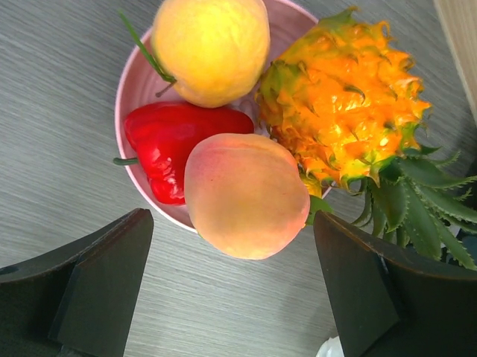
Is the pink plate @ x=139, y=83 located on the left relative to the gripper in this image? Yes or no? yes
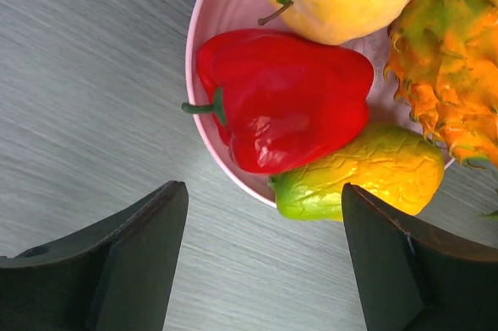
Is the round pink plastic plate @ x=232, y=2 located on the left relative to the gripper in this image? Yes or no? yes
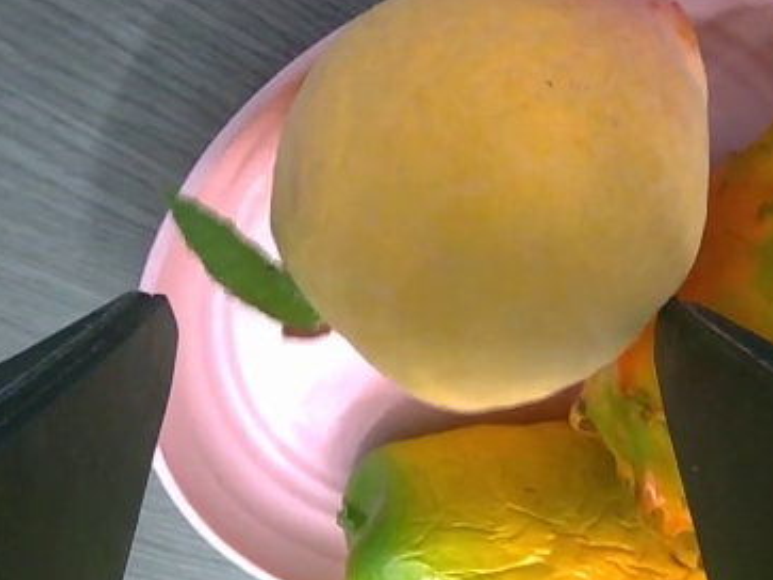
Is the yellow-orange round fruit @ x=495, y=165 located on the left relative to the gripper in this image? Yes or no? no
